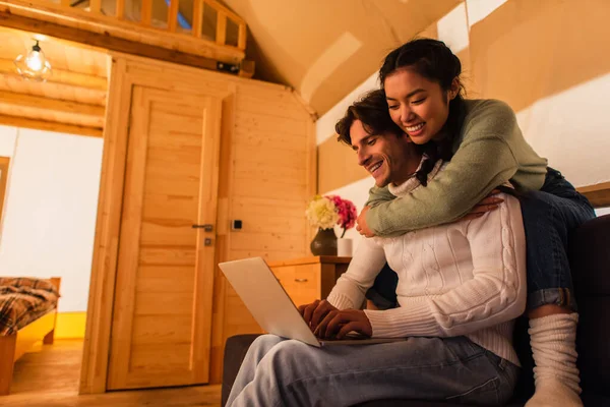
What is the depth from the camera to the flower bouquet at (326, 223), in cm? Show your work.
Edges: (331, 194), (331, 255)
Real span across the line of sight ≈ 32.8 cm
Apparent span = 255 - 194 = 61 px
Focal length ≈ 440 px
Distance = focal length · real span / apparent span = 440 · 32.8 / 61 = 236.6 cm
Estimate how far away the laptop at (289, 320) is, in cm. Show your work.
Edges: (218, 264), (402, 339)
Real span across the line of sight ≈ 39.9 cm
Apparent span = √((402 - 218)² + (339 - 264)²) = 199 px
Distance = focal length · real span / apparent span = 440 · 39.9 / 199 = 88.2 cm
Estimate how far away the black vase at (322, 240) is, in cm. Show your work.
Edges: (320, 228), (320, 256)
Real span across the line of sight ≈ 15.2 cm
Apparent span = 256 - 228 = 28 px
Distance = focal length · real span / apparent span = 440 · 15.2 / 28 = 238.9 cm
